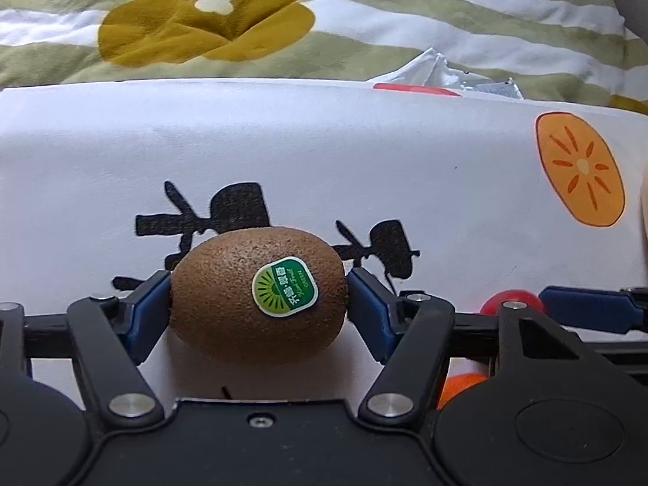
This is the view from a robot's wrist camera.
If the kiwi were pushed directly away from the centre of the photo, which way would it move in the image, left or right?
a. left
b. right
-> a
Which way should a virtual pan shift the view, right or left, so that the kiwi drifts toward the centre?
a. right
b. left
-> b
